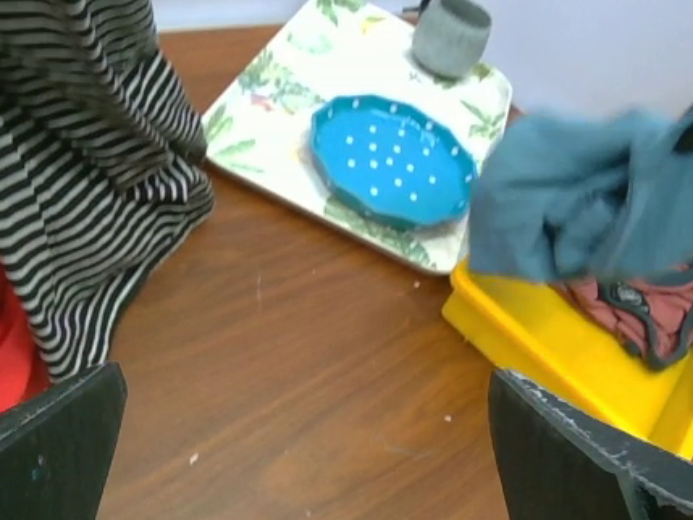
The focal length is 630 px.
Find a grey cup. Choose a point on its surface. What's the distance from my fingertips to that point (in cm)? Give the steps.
Where the fingertips would meet: at (303, 379), depth ≈ 14.8 cm
Grey cup: at (451, 31), depth ≈ 80.3 cm
Ahead = object depth - fingertip depth = 80.3 - 14.8 = 65.5 cm
Right of the fingertips ≈ 15.3 cm
Down from the fingertips ≈ -33.6 cm
Total distance = √(ahead² + right² + down²) = √(65.5² + 15.3² + (-33.6)²) = 75.2 cm
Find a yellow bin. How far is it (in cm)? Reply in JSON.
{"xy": [677, 398], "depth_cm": 61.1}
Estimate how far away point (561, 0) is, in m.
0.865
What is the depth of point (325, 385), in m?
0.508
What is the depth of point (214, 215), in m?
0.579
